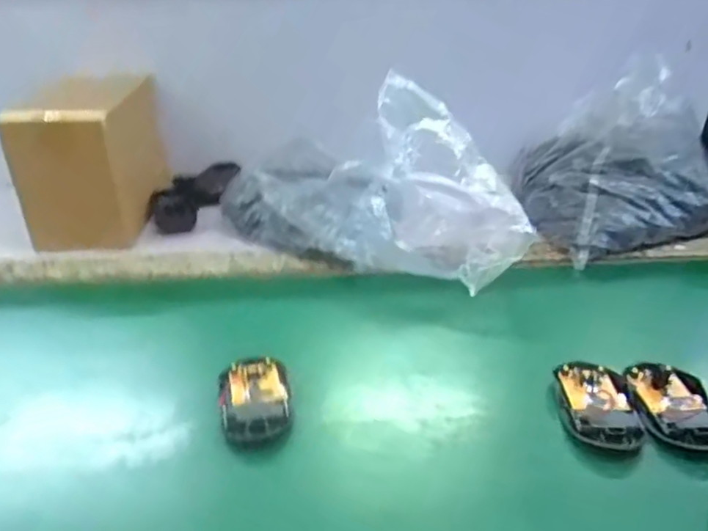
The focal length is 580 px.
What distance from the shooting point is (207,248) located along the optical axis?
0.707 meters

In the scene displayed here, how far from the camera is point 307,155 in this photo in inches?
42.05

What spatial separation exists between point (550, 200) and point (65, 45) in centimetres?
89.0

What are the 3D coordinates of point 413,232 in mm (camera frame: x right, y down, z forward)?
(77, -43, 752)

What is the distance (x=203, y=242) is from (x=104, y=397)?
0.820 ft

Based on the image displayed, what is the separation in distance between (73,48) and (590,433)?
1.088 meters

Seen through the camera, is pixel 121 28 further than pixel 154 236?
Yes

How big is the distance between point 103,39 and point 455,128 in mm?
770

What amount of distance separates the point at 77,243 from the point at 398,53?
1.922 ft

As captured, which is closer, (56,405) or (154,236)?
(56,405)

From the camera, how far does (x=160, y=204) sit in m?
0.812

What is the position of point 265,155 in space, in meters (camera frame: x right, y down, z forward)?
(-0.171, -0.213, 1.119)

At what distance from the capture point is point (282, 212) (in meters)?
0.693

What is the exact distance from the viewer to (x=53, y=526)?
1.596ft

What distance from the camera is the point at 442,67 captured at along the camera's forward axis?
1020 millimetres

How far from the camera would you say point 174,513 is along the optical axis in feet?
1.714

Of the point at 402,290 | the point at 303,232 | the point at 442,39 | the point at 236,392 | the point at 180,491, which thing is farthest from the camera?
the point at 442,39

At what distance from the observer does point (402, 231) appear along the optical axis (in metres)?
0.754

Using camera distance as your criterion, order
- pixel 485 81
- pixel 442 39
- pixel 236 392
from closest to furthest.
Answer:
1. pixel 236 392
2. pixel 442 39
3. pixel 485 81

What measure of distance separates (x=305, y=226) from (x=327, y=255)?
4.4 centimetres

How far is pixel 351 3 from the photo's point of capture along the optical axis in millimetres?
868

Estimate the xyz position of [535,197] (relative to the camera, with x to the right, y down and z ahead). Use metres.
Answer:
(0.231, -0.086, 0.735)
